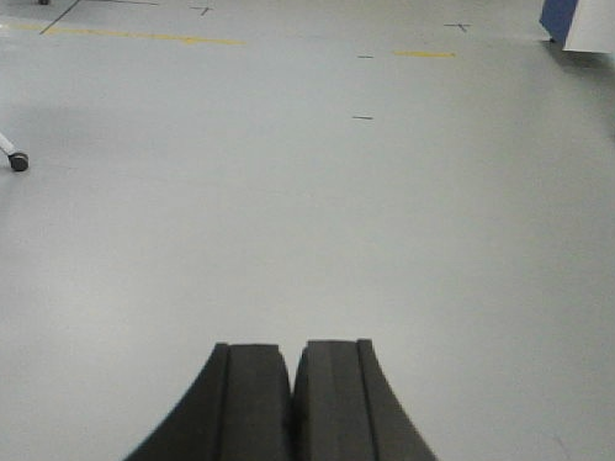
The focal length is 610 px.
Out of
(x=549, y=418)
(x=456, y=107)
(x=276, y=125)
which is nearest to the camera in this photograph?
(x=549, y=418)

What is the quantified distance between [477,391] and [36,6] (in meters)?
2.85

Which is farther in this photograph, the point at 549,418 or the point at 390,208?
the point at 390,208

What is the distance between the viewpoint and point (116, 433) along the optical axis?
43.66 inches

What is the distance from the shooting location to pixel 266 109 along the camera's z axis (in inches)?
88.80

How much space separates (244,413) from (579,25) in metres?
2.91

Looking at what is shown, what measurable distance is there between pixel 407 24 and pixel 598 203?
167.9 centimetres

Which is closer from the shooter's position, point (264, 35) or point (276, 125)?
point (276, 125)

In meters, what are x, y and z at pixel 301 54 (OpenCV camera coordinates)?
(-0.028, -0.787, 2.720)

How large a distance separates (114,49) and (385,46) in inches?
48.52

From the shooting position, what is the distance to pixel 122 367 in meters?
1.23

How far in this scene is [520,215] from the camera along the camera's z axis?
1.77 meters

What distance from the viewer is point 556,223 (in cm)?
174.3

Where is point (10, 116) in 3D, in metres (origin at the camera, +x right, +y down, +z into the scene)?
(-1.021, -0.393, 2.077)

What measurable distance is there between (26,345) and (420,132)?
146.4 centimetres

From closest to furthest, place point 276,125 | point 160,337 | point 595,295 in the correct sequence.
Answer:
point 160,337, point 595,295, point 276,125

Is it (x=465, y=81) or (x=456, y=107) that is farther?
(x=465, y=81)

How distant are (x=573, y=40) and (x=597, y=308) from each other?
5.353 feet

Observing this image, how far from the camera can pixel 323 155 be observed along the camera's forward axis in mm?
1991

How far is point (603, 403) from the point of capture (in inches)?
48.26

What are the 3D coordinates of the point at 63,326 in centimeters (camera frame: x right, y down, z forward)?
(-53.1, 20.8, 131.5)

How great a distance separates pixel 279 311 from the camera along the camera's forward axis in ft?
4.55

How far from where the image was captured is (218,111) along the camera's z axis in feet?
7.26
